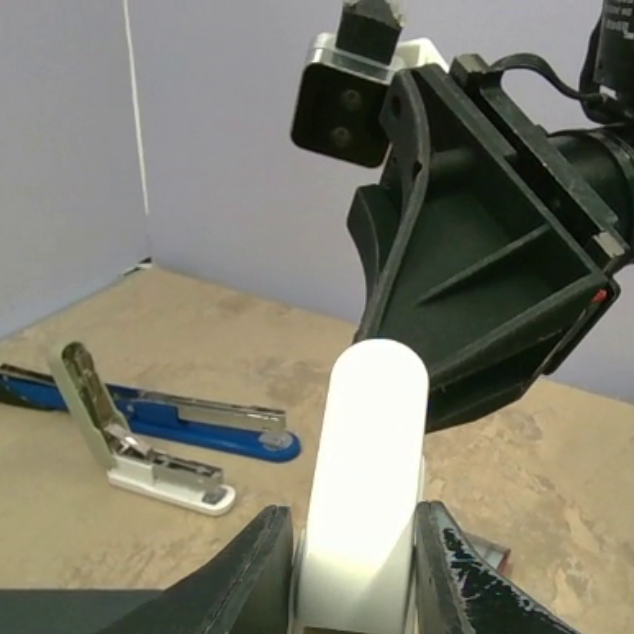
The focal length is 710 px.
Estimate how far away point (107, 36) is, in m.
0.772
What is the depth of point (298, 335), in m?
0.787
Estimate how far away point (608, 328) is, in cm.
74.3
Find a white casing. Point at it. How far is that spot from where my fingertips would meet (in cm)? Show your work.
Where the fingertips would meet: at (357, 519), depth ≈ 14.8 cm
White casing: at (351, 572), depth ≈ 13.4 cm
Ahead = object depth − fingertip depth = 13.4 − 14.8 = -1.4 cm
Right of the fingertips ≈ 0.0 cm
Down from the fingertips ≈ 0.8 cm
Straight-line distance = √(ahead² + right² + down²) = √((-1.4)² + 0.0² + 0.8²) = 1.6 cm
